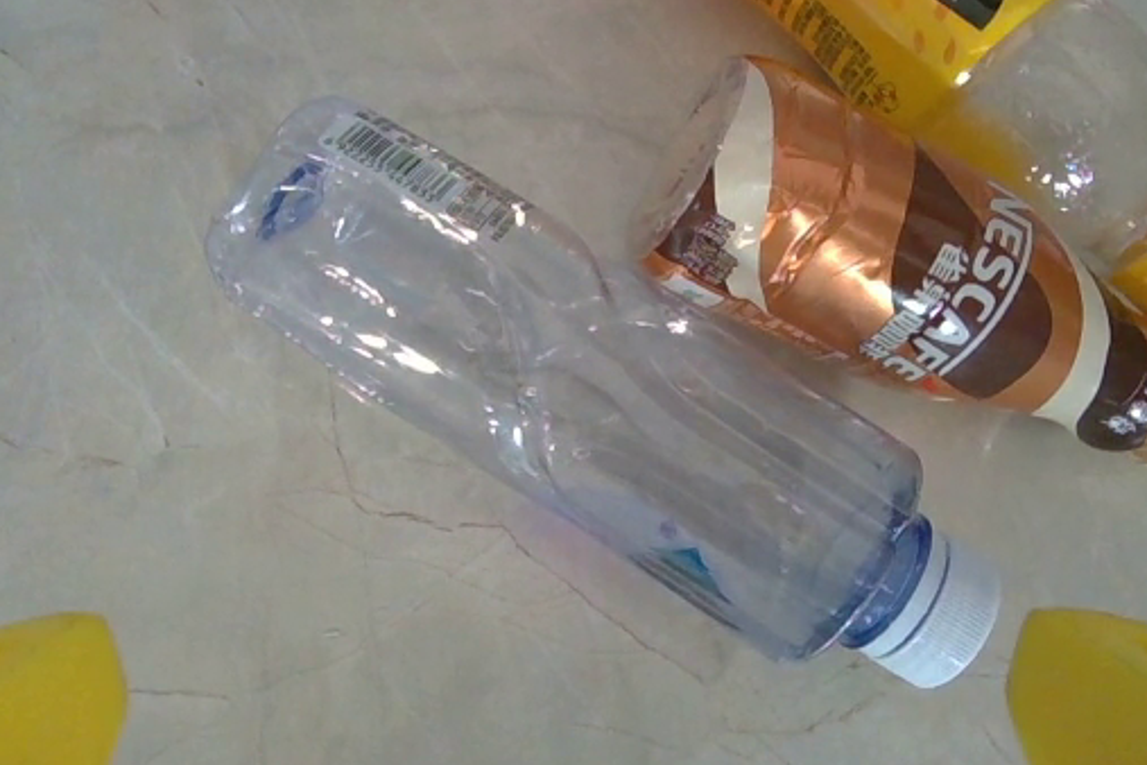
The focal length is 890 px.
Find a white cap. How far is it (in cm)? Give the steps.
Pixel: (939, 632)
Opposite edges: (901, 677), (978, 555)
Span in pixels = √((978 − 901)² + (677 − 555)²) = 144 px
True span ≈ 3.0 cm
Distance from the camera = focal length × true span / span in pixels = 890 × 3.0 / 144 = 18.5 cm
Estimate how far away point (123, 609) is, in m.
0.196
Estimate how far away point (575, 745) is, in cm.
19.9
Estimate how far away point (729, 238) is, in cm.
19.4
